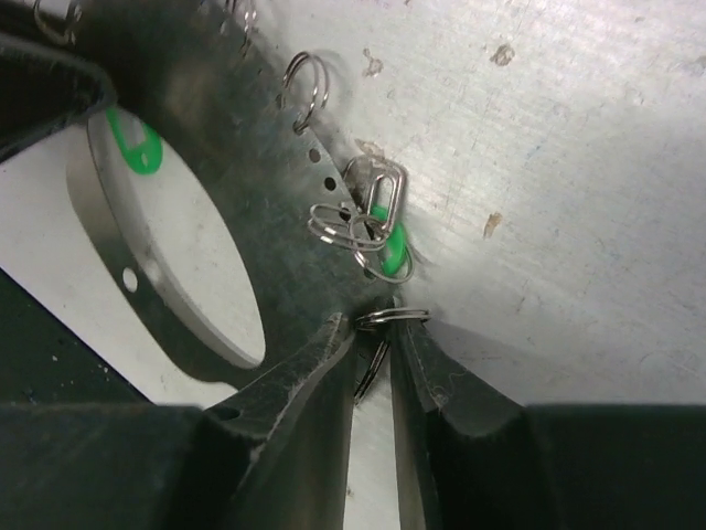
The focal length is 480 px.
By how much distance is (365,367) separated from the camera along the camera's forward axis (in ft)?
0.525

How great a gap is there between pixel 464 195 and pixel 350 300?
51 mm

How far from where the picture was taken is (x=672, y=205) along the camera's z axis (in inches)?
4.18

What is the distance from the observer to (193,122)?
0.172 metres

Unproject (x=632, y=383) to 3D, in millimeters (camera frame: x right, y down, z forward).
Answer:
(73, 31, 119)

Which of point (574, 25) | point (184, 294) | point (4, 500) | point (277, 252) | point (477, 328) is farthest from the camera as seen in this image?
point (184, 294)

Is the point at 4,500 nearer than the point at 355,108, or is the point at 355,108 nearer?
the point at 4,500

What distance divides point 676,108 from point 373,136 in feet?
0.254

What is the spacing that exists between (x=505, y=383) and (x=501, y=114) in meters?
0.076

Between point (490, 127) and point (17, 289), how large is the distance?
0.274 meters

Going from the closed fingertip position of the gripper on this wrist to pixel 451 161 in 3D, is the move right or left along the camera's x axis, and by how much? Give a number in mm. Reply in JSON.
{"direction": "right", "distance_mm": 21}

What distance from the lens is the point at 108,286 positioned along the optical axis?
22.9 cm

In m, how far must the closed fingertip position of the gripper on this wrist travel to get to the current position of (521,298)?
0.045

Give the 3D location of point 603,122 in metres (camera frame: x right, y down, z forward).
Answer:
(0.060, -0.034, 0.110)

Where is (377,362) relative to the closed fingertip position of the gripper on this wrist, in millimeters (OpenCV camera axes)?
(2, 14, 8)

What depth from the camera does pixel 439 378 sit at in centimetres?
9.0

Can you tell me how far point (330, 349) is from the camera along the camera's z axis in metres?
0.111

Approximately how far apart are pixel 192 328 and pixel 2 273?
0.496 feet

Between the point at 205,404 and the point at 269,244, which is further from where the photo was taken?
the point at 205,404

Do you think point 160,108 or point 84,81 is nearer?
point 84,81

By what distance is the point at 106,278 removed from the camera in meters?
0.229

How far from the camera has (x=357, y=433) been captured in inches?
6.75

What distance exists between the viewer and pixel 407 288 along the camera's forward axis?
14.7cm

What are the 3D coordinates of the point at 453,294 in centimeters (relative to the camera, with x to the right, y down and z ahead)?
(3.0, 0.9, 14.0)

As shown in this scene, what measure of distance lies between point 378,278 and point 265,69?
76 millimetres

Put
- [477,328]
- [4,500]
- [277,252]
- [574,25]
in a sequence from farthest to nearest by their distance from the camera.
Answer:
[277,252] → [477,328] → [574,25] → [4,500]

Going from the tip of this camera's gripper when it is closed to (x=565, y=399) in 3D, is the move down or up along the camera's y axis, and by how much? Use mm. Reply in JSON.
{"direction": "down", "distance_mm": 19}
